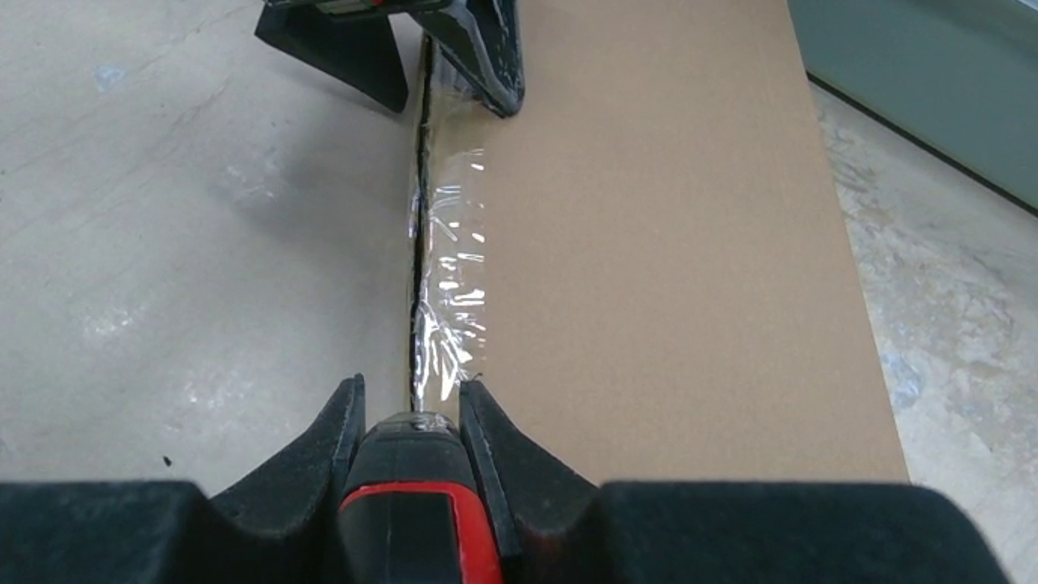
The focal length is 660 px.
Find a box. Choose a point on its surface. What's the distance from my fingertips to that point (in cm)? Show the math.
Where the fingertips would meet: pixel (415, 383), depth ≈ 14.8 cm
Box: pixel (640, 265), depth ≈ 25.1 cm
Forward = object depth − fingertip depth = 25.1 − 14.8 = 10.3 cm
Right of the fingertips ≈ 8.5 cm
Down from the fingertips ≈ -2.7 cm
Total distance = √(forward² + right² + down²) = √(10.3² + 8.5² + (-2.7)²) = 13.6 cm
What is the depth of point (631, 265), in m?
0.251
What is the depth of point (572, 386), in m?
0.229
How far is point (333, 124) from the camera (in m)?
0.343
